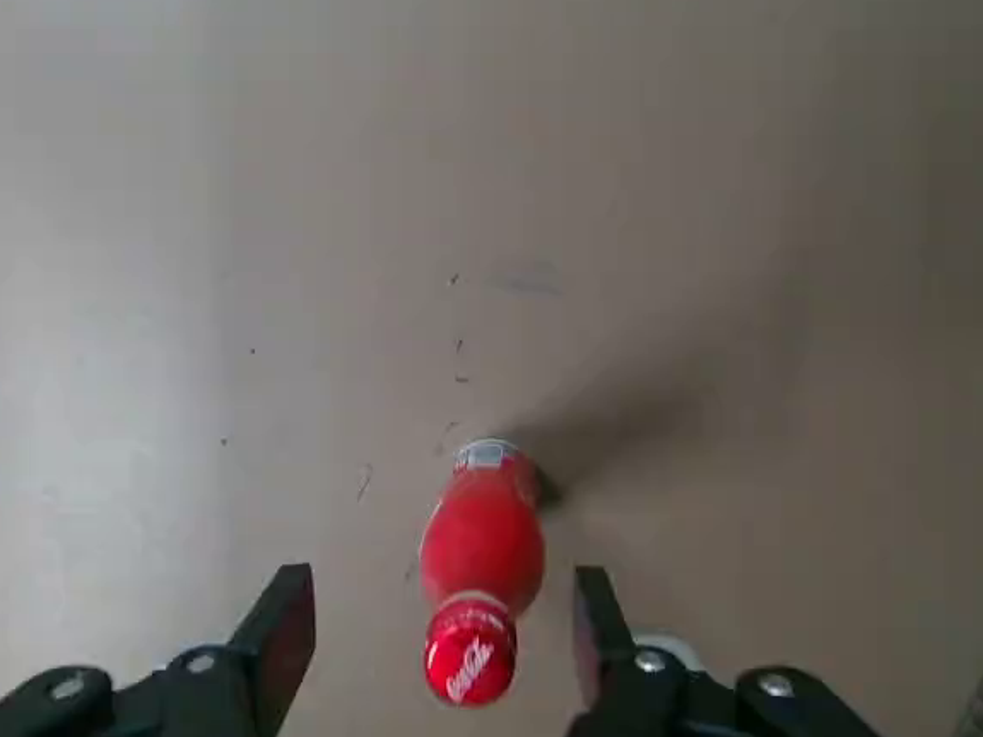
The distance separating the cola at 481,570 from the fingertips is 7.3 centimetres.
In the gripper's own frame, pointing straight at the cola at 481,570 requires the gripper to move down.
